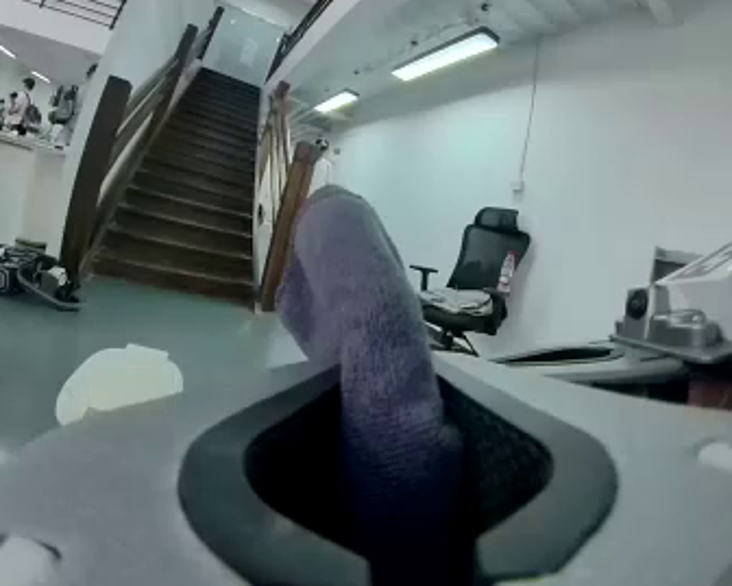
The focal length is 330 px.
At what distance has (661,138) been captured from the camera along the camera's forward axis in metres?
1.237

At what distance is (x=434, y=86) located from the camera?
9.589 ft

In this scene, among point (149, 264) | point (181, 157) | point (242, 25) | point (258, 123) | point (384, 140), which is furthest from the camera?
point (242, 25)

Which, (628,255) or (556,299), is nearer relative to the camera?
(628,255)

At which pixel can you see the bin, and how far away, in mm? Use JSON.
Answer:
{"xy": [118, 384], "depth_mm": 689}

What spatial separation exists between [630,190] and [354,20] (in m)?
2.449

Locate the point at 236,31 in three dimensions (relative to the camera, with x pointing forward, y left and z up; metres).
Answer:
(5.886, 3.278, 5.848)

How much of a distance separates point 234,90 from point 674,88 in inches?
234.21

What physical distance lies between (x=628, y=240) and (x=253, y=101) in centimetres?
559.2

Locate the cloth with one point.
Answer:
(373, 371)

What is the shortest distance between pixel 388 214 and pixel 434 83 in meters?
1.527

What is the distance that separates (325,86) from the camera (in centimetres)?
405.8

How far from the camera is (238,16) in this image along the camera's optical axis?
18.835 feet

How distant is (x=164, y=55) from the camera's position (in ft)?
8.596

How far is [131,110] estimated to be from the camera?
2.119m

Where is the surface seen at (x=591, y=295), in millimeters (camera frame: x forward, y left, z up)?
(1664, -1268, -77)

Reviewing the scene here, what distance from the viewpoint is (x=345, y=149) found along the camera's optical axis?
460.2 centimetres

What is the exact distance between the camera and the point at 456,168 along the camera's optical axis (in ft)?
8.655

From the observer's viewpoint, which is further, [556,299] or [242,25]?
[242,25]
